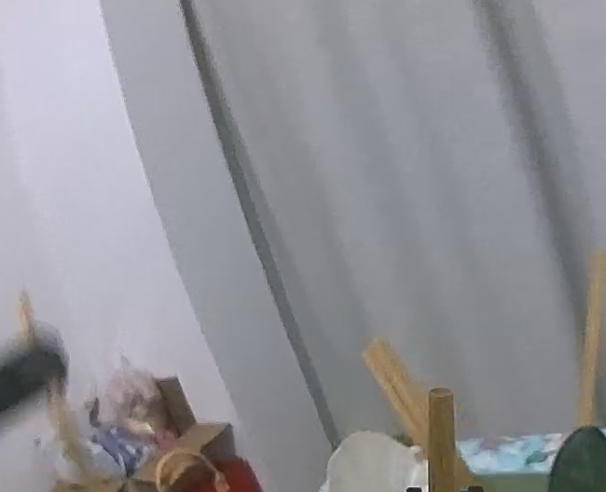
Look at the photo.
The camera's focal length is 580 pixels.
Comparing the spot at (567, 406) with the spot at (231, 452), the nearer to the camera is the spot at (567, 406).
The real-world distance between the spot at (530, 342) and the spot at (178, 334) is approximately 83.7 cm.
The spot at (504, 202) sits 111.4 cm from the camera.
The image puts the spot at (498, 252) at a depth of 114.9 cm.
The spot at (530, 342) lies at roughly 115.2 cm from the camera.
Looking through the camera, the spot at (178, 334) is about 139.0 cm away.
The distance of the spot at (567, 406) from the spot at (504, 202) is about 48.2 cm.
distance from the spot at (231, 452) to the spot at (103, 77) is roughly 97.7 cm
